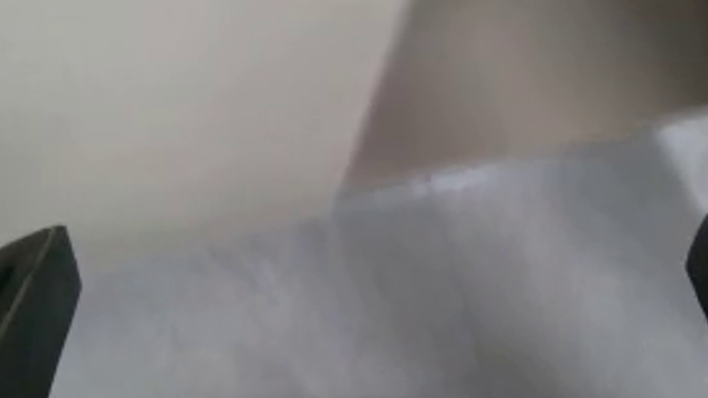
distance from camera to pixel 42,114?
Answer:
35.9 cm.
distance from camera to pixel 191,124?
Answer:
41.9 cm.
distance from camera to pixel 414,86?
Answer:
65.6 cm.
